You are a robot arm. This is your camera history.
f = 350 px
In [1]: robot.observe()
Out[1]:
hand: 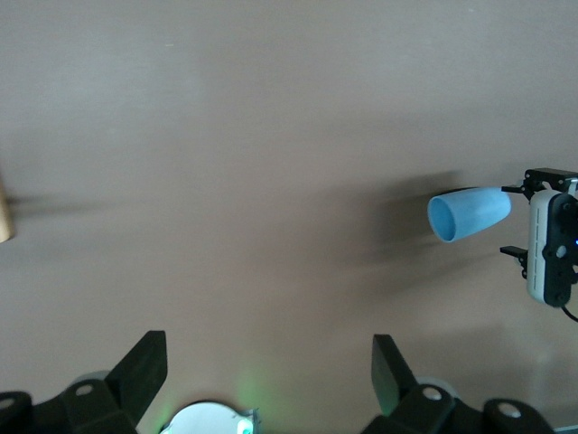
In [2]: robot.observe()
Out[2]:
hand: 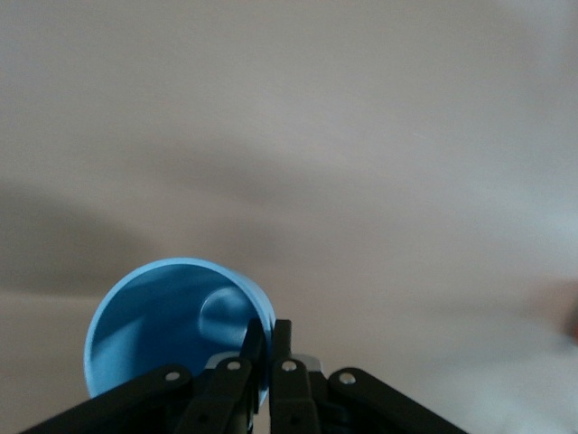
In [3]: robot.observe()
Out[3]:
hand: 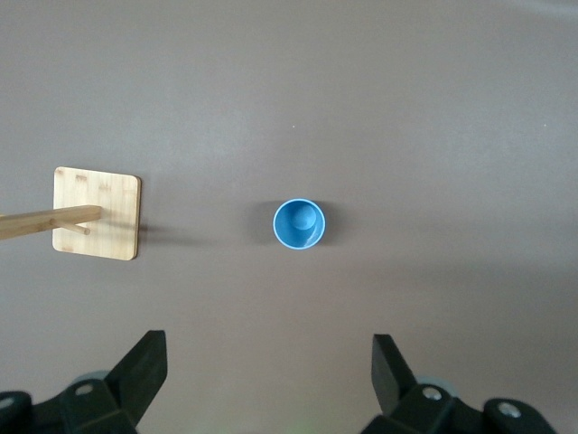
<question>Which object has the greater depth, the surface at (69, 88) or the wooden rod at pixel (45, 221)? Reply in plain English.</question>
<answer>The farther one is the surface at (69, 88).</answer>
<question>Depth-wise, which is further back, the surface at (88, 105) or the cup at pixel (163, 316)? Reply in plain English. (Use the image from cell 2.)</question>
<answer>The surface at (88, 105) is the more distant one.</answer>
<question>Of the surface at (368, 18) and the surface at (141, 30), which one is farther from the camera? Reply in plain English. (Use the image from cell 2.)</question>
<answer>That's the surface at (368, 18).</answer>
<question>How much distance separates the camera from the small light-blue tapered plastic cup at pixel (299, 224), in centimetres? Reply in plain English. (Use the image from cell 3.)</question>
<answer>It's roughly 63.5 centimeters from the lens.</answer>
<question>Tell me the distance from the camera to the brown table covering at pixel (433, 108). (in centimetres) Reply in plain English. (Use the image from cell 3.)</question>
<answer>Approximately 60.3 centimeters.</answer>
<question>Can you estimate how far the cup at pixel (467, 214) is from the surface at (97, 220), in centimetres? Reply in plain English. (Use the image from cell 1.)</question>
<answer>I'd say 56.5 centimeters.</answer>
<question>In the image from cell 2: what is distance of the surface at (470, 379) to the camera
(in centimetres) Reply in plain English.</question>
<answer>It's about 59.9 centimeters away.</answer>
